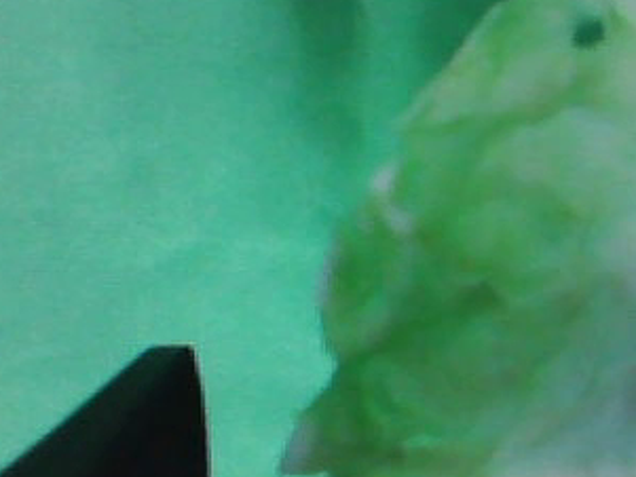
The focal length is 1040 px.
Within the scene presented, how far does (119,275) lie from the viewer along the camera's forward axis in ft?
0.639

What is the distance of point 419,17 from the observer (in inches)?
6.36

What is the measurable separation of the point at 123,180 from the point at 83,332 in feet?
0.108

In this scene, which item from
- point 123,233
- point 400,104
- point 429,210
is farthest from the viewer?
point 123,233

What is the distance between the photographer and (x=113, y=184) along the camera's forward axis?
7.33 inches

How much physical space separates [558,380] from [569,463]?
12 millimetres

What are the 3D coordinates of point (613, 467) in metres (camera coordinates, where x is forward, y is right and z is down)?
(0.122, 0.035, 0.027)

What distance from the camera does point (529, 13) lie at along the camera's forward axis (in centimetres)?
9.2

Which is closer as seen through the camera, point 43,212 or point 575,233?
point 575,233

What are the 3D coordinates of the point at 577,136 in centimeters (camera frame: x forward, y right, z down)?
(9.9, 2.5, -1.0)

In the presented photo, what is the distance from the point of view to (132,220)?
0.189m

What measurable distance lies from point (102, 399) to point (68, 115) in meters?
0.086

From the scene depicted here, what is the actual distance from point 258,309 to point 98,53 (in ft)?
0.173

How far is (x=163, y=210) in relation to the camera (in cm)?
18.7

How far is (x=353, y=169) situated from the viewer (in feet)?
0.577

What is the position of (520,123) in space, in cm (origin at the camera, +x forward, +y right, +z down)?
(9.5, 1.9, -1.1)

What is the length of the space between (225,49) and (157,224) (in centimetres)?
3.6

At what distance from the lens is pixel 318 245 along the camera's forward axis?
18.4 centimetres

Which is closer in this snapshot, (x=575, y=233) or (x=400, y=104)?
(x=575, y=233)

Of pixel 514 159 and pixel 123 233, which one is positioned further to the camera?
pixel 123 233

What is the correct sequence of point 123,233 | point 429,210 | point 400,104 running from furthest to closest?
point 123,233, point 400,104, point 429,210

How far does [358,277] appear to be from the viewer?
100 millimetres
